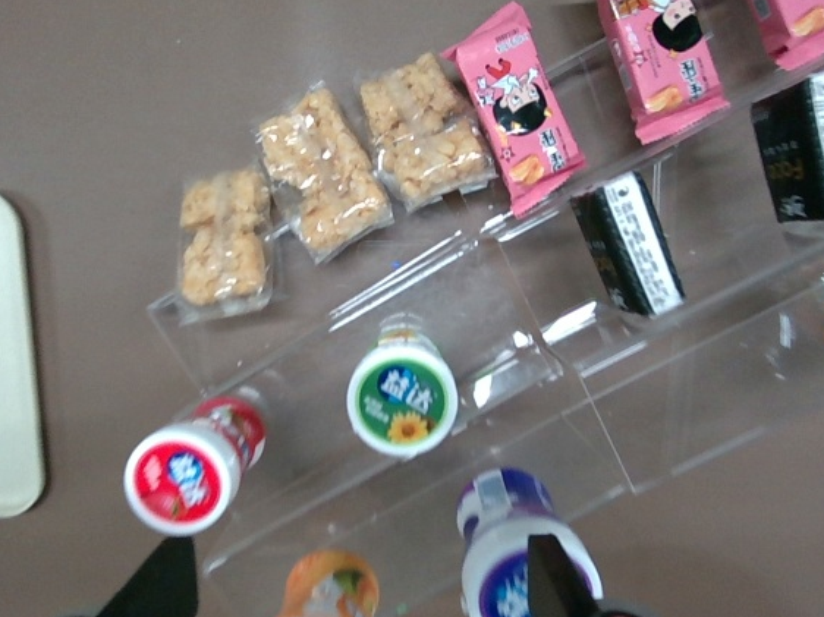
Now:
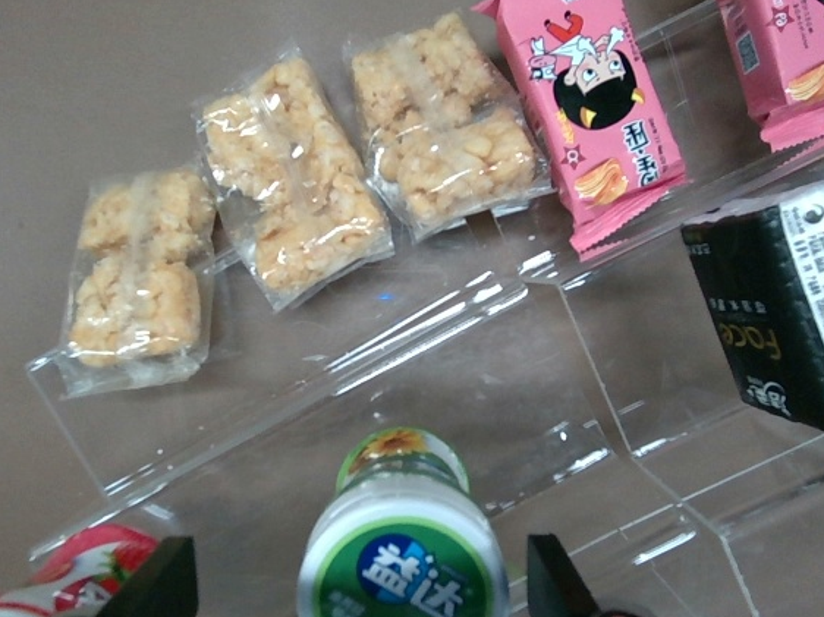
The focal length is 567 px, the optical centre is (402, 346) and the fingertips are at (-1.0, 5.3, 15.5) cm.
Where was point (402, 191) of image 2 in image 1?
[397, 179]
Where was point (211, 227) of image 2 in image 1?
[269, 208]
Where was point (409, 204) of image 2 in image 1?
[403, 188]
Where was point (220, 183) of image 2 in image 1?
[273, 178]
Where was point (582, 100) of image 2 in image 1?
[512, 116]
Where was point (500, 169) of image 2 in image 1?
[461, 163]
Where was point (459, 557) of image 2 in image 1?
[429, 377]
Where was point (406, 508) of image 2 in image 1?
[401, 352]
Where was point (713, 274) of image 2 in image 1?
[585, 227]
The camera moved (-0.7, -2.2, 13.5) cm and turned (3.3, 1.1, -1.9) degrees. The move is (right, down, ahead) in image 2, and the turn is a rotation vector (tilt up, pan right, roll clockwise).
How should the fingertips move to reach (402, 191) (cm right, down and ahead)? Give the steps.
Match in image 1: (397, 179)
Lens distortion: small, but the parallax is too slight for a reliable depth
Depth by eye ≈ 25.4 cm
Right of the camera = (x - centre x) × depth / focal length = (402 - 402) × 25.4 / 567 = 0.0 cm
Down from the camera = (y - centre y) × depth / focal length = (191 - 346) × 25.4 / 567 = -6.9 cm
Offset = (right, down, depth) - fingertips = (0.0, -6.9, 25.4) - (-1.0, 5.3, 15.5) = (1.0, -12.2, 9.9) cm
Between the fingers? no
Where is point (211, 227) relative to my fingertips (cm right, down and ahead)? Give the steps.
Match in image 1: (269, 208)
Lens distortion: small
Corrected for the turn = (269, 208) rotated by (-3.3, -1.1, 1.9) degrees = (263, 237)
Shift in x = 263 - 211 = 52 px
Pixels from centre = 263 - 402 = -139 px
Depth = (focal length × move right - pixels from centre × move ahead) / shift = (567 × (-0.7) - (-139) × 13.5) / 52 = (-396.9 - (-1876.5)) / 52 = 1479.6 / 52 = 28.5 cm
Right of the camera = (x - centre x) × depth / focal length = (211 - 402) × 28.5 / 567 = -9.6 cm
Down from the camera = (y - centre y) × depth / focal length = (227 - 346) × 28.5 / 567 = -6.0 cm
Offset = (right, down, depth) - fingertips = (-9.6, -6.0, 28.5) - (-1.0, 5.3, 15.5) = (-8.6, -11.3, 13.0) cm
Between the fingers? no
